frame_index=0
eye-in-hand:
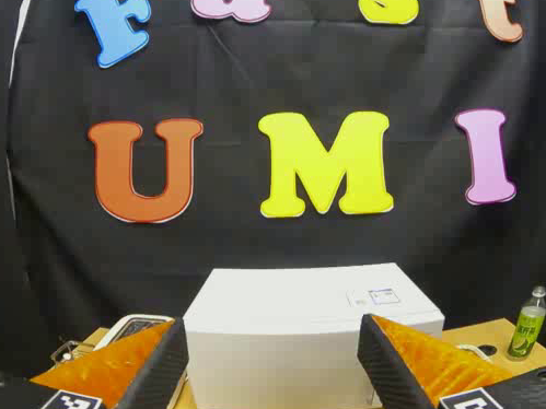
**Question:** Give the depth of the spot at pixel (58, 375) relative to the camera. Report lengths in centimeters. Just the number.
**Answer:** 9.1

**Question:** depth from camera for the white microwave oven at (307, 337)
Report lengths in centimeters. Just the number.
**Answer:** 44.7

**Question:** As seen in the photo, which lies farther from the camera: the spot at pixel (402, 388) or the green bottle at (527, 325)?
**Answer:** green bottle at (527, 325)

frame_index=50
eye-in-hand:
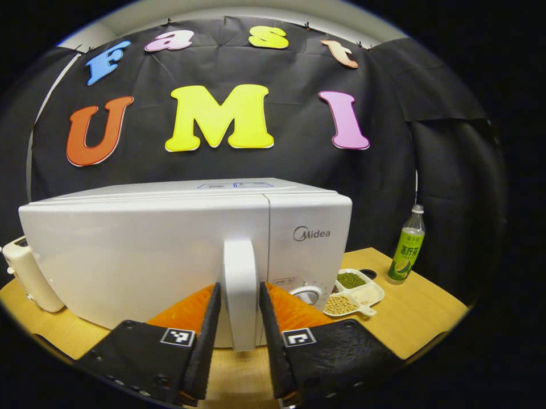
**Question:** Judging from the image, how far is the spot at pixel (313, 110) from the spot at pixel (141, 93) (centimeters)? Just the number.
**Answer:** 61.6

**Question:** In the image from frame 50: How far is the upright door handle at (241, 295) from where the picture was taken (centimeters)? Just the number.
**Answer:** 10.0

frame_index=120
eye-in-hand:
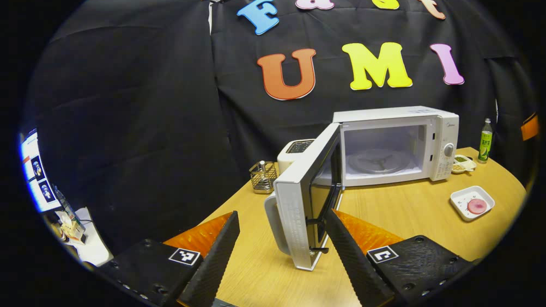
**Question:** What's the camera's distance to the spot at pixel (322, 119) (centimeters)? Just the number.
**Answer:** 78.0

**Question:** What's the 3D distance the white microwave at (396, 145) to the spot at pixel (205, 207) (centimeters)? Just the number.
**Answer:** 96.7

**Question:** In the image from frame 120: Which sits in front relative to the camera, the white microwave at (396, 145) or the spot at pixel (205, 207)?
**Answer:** white microwave at (396, 145)

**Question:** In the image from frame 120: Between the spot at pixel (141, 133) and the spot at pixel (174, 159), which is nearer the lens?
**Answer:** spot at pixel (141, 133)

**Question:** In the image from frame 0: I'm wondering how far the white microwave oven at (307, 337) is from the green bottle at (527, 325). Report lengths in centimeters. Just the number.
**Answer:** 46.8

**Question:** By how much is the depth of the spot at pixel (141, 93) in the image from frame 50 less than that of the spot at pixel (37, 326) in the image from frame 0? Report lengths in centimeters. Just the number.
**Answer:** 40.5

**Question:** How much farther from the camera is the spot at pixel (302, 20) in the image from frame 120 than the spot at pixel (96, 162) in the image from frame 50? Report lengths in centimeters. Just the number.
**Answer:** 30.0

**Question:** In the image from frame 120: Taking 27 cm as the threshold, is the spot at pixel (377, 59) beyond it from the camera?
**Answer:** yes

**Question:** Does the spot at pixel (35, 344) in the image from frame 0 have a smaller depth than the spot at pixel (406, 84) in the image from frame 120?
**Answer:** no

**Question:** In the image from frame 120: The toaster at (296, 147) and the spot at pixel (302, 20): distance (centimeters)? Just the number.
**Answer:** 77.7

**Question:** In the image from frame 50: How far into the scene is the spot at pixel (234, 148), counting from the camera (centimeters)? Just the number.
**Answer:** 51.1

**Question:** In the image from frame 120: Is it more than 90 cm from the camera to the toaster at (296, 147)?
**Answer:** no

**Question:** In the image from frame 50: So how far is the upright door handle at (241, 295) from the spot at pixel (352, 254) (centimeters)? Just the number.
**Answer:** 48.1

